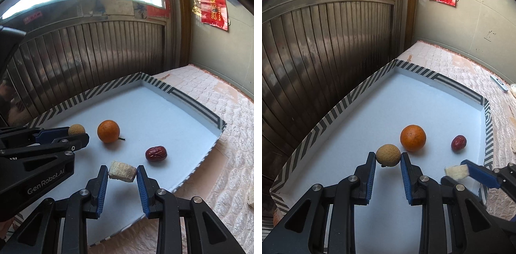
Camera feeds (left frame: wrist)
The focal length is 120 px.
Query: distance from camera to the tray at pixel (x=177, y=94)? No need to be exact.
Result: About 22 cm.
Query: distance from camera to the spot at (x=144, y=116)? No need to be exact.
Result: About 21 cm.
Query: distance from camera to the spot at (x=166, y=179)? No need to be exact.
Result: About 13 cm.
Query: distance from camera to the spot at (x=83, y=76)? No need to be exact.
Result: About 33 cm.
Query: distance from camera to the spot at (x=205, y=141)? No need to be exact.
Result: About 17 cm.
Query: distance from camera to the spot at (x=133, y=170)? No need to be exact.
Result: About 11 cm.
